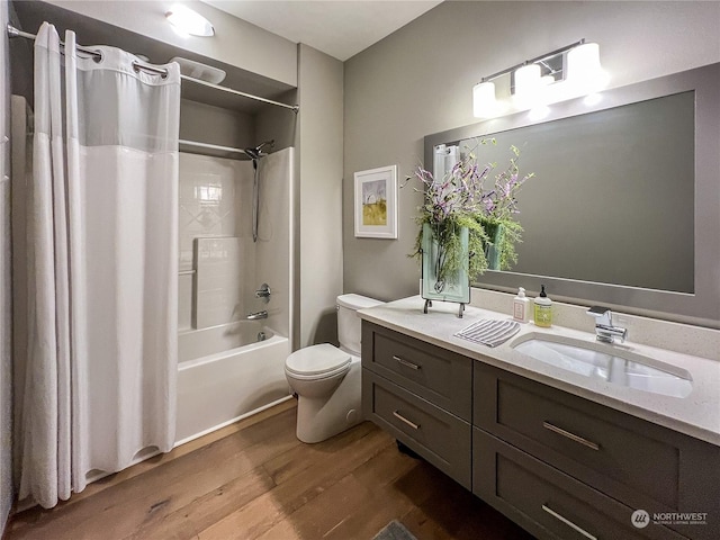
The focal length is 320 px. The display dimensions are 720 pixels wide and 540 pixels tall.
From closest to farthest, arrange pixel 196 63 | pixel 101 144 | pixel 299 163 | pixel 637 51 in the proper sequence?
pixel 637 51 < pixel 101 144 < pixel 196 63 < pixel 299 163

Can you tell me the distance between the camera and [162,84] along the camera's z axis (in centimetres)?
166

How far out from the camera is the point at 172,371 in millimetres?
1690

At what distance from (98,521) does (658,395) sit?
2.13 meters

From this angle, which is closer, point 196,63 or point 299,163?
point 196,63

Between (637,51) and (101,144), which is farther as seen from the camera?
(101,144)

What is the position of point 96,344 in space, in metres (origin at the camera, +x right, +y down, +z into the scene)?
(-1.26, 0.36, 1.51)

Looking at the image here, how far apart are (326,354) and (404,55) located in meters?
1.96

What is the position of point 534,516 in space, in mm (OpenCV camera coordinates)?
(527, 743, 952)

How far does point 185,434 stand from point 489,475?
5.66 ft

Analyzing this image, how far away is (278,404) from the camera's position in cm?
230

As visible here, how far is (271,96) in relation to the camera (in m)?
2.45

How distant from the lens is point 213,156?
2648mm

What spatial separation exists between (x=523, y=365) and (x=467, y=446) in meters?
0.38

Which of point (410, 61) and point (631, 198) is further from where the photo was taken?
point (410, 61)

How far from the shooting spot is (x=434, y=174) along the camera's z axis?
1839 mm

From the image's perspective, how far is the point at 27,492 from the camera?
1.43m

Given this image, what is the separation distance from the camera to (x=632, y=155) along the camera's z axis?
1.21 metres

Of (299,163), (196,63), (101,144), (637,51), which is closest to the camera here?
(637,51)

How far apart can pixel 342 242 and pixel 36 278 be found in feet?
5.76

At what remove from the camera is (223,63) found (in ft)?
6.34

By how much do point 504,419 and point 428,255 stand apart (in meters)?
0.75

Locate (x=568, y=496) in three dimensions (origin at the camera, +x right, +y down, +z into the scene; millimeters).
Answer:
(589, 639, 892)
